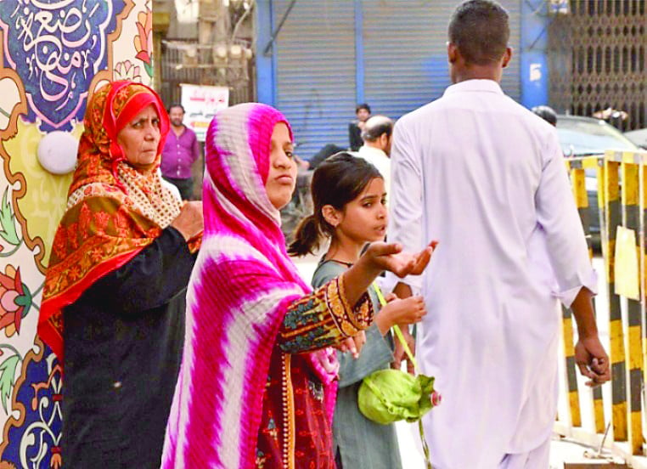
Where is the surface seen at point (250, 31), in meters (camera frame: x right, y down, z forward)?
(-1.12, -3.10, 31.45)

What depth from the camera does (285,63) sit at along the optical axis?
102 ft

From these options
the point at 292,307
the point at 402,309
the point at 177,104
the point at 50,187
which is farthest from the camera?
the point at 177,104

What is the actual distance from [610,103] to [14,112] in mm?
25340

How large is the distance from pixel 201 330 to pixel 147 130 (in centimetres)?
219

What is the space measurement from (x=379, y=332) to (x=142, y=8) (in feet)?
5.62

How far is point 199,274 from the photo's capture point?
451cm

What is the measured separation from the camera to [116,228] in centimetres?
619

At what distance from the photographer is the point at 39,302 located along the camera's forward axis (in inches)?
255

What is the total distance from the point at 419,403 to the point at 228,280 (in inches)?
40.2

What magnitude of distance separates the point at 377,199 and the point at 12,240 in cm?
113

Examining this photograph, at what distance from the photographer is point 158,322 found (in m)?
6.43

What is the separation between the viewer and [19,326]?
642cm

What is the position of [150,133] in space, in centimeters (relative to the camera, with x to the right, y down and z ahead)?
(-56, -32, 665)

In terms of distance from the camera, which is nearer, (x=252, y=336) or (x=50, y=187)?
(x=252, y=336)

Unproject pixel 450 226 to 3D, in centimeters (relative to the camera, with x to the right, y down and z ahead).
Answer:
(40, -3, 658)

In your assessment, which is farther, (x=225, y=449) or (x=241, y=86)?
(x=241, y=86)

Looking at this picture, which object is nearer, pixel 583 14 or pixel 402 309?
pixel 402 309

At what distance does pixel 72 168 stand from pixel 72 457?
0.91m

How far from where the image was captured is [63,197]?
21.5ft

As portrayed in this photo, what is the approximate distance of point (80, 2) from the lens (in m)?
6.53

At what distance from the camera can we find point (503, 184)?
653cm

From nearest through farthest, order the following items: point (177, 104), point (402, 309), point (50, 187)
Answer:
point (402, 309) < point (50, 187) < point (177, 104)
